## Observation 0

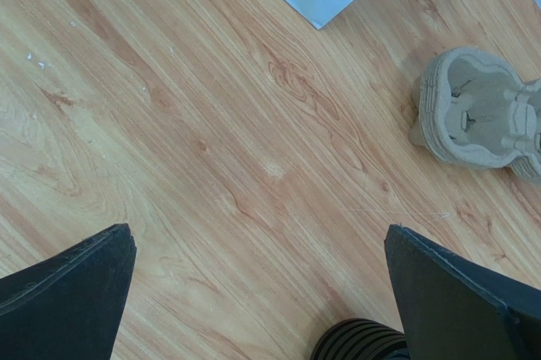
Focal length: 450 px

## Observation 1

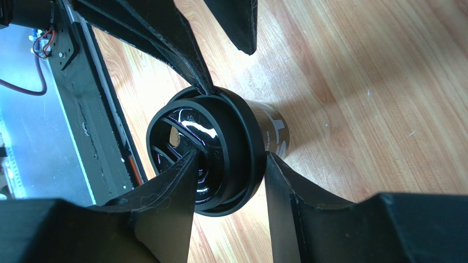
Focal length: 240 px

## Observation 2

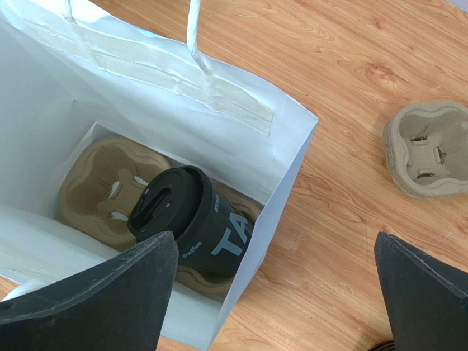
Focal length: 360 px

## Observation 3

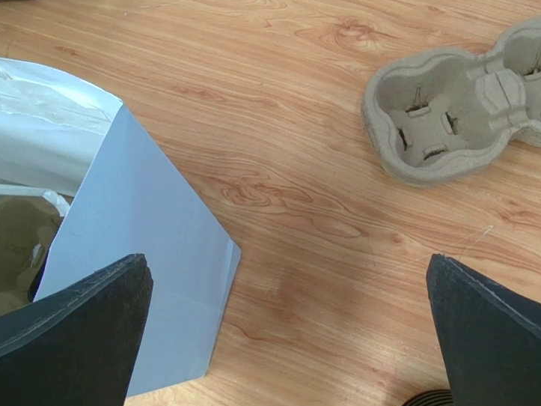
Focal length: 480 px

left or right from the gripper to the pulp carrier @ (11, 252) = Left.
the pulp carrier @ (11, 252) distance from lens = 41.3 centimeters.
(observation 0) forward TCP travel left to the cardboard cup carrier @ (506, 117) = 23.1 centimeters.
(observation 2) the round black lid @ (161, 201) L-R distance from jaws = 10.1 centimeters to the left.
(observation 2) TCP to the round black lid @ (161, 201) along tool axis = 11.9 centimeters.
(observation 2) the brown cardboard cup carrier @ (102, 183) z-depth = 39.8 centimeters.
